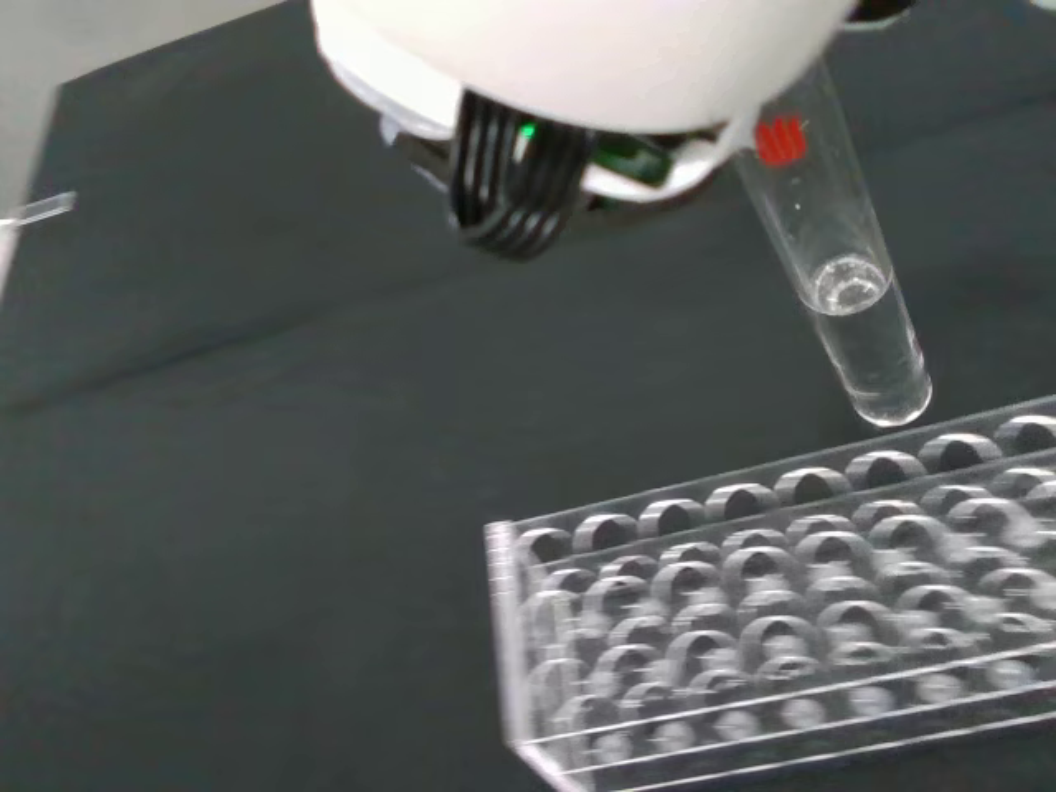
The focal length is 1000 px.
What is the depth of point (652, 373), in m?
0.468
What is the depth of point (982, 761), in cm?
33.9
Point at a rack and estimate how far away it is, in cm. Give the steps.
Pixel: (792, 609)
Edges: (761, 467), (816, 760)
Apparent size = √((816 − 761)² + (760 − 467)²) = 298 px
Physical size ≈ 10.4 cm
Distance = focal length × physical size / apparent size = 1000 × 10.4 / 298 = 34.9 cm
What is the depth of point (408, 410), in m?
0.502
